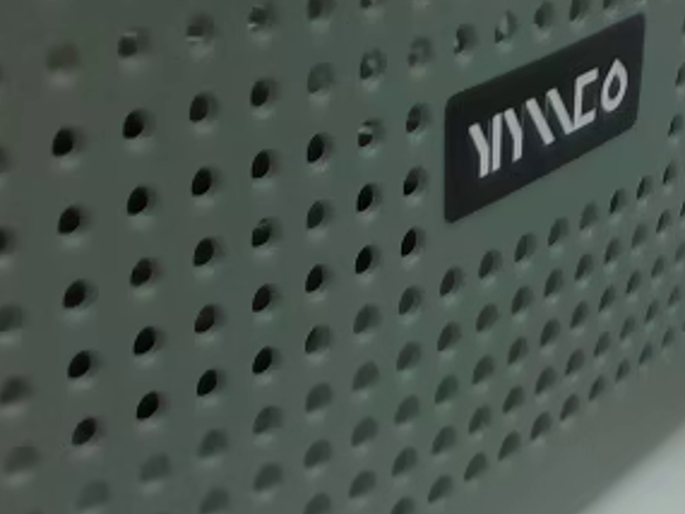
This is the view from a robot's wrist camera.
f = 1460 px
nearest pick (the spot at 284,313, the spot at 592,263): The spot at 284,313.
measured distance the spot at 592,263 to the spot at 448,419: 4.6 centimetres.
range to the spot at 364,507: 24.5 centimetres.
